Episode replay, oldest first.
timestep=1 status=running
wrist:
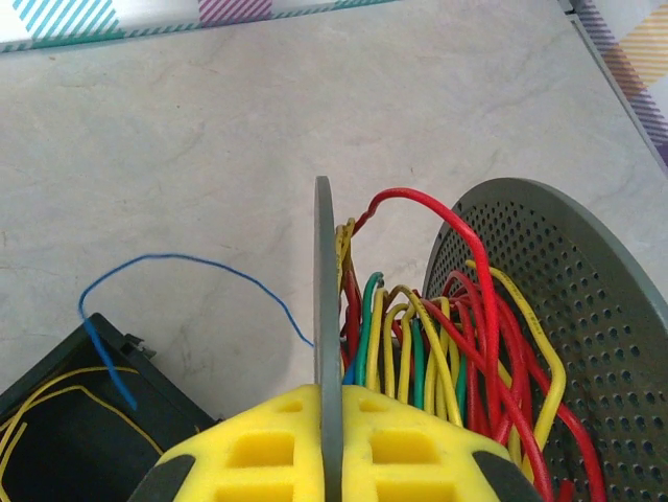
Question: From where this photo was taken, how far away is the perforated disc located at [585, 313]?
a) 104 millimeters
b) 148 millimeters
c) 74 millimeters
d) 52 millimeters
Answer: a

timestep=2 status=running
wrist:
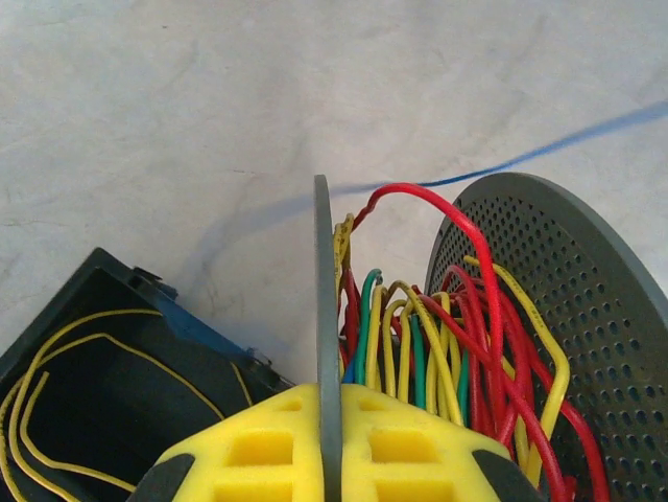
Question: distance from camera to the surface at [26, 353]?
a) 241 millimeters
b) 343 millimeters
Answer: a

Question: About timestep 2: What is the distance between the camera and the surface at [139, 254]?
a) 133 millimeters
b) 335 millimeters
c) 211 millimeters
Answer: b

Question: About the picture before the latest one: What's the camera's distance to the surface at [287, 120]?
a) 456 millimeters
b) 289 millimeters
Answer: a

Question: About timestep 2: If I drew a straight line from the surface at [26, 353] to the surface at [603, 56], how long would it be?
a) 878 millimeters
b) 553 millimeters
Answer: b

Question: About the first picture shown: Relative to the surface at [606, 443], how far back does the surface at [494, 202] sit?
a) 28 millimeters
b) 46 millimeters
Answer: b

